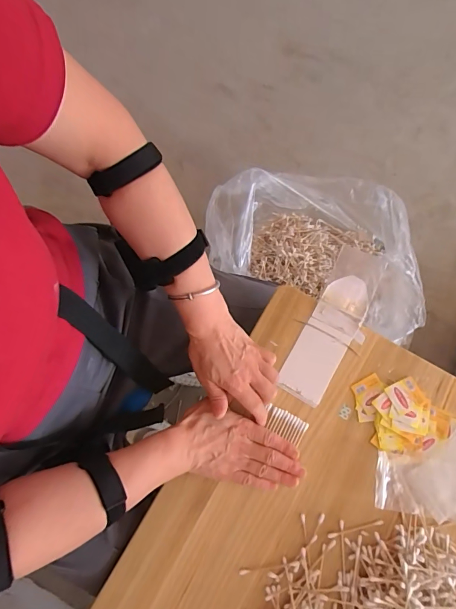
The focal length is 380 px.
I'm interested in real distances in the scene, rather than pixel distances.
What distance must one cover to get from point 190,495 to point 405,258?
0.65 metres

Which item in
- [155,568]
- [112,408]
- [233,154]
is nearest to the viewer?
[155,568]

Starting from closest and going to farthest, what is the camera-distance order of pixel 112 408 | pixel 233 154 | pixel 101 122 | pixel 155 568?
pixel 101 122, pixel 155 568, pixel 112 408, pixel 233 154

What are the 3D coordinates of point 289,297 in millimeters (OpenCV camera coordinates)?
(83, -9, 505)

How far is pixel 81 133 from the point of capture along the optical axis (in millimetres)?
318

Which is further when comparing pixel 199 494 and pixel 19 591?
pixel 19 591

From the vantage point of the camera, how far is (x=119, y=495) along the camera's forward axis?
0.35m

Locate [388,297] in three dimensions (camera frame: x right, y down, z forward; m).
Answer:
(0.365, -0.015, 0.853)

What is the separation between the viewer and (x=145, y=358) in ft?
1.59

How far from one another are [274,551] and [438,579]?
0.18 metres

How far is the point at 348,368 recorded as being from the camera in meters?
0.48

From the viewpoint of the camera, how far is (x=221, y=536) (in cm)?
43.7

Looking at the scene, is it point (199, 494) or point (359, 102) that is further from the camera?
point (359, 102)

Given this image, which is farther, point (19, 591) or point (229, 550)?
point (19, 591)

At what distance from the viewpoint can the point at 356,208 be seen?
0.95m

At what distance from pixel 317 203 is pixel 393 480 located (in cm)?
72.6

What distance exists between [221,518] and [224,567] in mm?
52

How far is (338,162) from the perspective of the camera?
1169mm

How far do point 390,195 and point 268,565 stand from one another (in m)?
0.78

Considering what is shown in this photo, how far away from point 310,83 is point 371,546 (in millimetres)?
1351

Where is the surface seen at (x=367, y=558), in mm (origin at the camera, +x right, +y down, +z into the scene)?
(161, 295, 416)

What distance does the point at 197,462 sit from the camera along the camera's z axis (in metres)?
0.42

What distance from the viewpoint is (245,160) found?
125.7cm
